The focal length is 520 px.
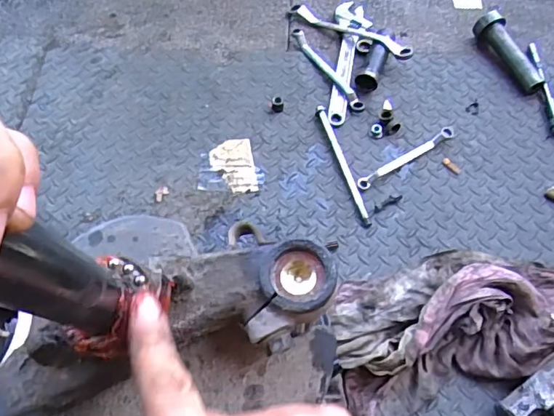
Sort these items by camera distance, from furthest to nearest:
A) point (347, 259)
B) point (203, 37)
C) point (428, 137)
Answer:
1. point (203, 37)
2. point (428, 137)
3. point (347, 259)

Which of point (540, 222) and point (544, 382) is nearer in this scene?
point (544, 382)

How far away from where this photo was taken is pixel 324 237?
2.534ft

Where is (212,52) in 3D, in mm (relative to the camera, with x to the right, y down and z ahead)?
(-114, -275, 929)

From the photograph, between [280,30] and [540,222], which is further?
[280,30]

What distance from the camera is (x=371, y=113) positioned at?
2.840 feet

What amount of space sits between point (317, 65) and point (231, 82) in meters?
0.15

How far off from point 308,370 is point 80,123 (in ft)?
2.31

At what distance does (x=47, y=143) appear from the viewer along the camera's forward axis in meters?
0.84

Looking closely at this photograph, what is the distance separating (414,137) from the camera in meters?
0.85

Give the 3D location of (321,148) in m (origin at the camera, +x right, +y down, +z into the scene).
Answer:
(0.072, -0.095, 0.843)

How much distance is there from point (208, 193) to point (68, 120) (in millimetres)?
273

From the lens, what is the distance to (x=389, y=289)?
0.70 meters

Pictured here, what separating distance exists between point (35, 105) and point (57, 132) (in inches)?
2.93

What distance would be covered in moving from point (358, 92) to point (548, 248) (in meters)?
0.38

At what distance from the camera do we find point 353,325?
67.0 centimetres

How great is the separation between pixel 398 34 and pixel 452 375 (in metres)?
0.60

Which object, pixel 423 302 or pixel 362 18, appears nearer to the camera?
pixel 423 302

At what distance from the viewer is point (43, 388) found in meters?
0.26

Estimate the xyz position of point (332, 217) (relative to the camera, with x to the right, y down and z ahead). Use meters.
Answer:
(0.084, 0.014, 0.788)

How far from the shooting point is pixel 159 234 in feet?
1.05

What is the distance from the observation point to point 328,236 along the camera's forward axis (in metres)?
0.77

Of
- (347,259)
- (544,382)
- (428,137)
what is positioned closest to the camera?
(544,382)
